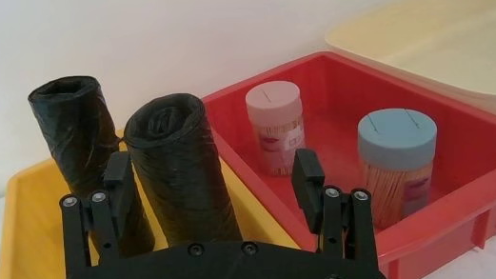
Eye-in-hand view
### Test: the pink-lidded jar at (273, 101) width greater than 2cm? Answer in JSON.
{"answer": true}

